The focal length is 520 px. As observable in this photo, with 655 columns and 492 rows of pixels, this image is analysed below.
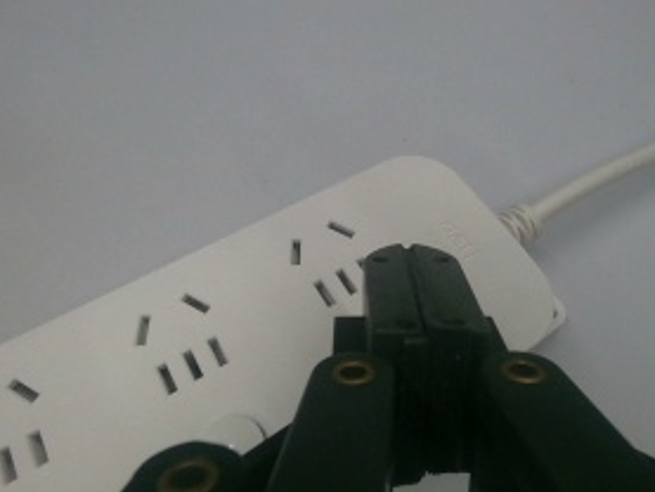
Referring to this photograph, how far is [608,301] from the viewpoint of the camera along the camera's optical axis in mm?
161

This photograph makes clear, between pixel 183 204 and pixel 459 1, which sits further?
pixel 459 1

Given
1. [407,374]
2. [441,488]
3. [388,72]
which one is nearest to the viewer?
[407,374]

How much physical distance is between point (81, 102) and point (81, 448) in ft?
0.478

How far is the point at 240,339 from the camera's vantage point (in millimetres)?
125

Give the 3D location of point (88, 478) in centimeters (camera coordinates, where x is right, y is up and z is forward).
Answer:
(-5.0, -4.9, 10.9)

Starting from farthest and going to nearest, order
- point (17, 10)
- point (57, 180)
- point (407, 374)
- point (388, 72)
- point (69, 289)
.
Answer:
point (17, 10), point (388, 72), point (57, 180), point (69, 289), point (407, 374)

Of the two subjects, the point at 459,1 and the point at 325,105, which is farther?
the point at 459,1

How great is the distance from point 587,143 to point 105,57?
200 millimetres

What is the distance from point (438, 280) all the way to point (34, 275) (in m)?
0.141

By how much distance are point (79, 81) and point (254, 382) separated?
6.30 inches

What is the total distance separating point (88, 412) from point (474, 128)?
161 millimetres

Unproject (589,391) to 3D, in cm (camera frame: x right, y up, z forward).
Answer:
(7.8, -4.3, 14.7)

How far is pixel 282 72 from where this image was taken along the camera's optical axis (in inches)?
8.49

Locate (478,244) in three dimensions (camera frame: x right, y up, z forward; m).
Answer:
(0.041, 0.000, 0.136)

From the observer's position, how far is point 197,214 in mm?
181

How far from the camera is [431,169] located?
14.9 cm

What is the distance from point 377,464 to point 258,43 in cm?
20.7

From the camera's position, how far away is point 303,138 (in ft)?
0.647

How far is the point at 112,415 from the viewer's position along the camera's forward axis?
0.116 metres

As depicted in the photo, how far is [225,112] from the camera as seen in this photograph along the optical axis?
20.5 cm

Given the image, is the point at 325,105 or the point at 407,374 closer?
the point at 407,374

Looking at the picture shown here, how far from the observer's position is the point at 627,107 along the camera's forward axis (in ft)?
0.665
